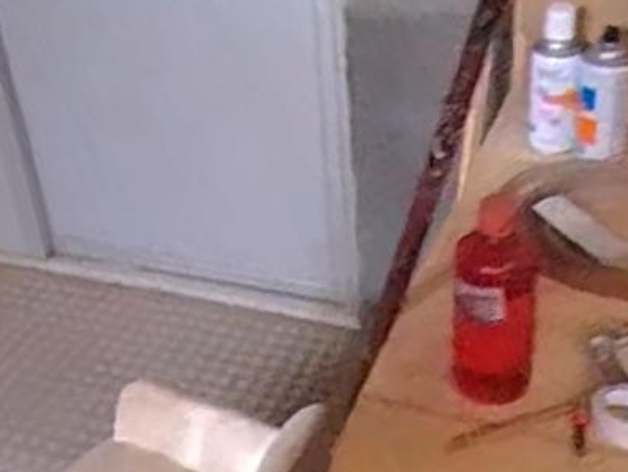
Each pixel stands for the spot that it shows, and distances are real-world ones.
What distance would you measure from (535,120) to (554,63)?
0.073 meters

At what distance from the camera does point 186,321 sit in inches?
103.47

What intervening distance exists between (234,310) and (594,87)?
167.2 centimetres

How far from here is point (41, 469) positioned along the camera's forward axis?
2176mm

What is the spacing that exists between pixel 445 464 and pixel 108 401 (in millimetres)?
1657

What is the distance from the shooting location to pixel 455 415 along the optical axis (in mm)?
779

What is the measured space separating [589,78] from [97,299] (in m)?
1.962

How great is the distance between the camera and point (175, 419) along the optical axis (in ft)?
4.900

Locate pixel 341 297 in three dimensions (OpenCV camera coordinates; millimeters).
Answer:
(76, 169, 2534)

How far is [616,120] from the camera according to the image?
3.542 ft

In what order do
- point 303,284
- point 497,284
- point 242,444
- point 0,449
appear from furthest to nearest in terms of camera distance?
point 303,284 > point 0,449 > point 242,444 > point 497,284

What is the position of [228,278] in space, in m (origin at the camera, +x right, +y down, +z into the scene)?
(-0.256, 0.127, 2.749)

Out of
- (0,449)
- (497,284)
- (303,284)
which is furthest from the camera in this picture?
(303,284)

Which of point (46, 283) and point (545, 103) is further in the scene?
point (46, 283)

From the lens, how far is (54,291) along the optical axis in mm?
2756

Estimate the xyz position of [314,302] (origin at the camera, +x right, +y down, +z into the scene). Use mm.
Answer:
(2, 185, 2570)

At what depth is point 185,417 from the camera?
1.478 meters

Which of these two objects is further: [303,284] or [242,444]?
[303,284]

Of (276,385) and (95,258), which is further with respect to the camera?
(95,258)

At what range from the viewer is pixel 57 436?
2.210 metres

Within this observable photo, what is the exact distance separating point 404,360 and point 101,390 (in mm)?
1625

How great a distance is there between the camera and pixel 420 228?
32.53 inches

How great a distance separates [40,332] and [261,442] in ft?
4.308
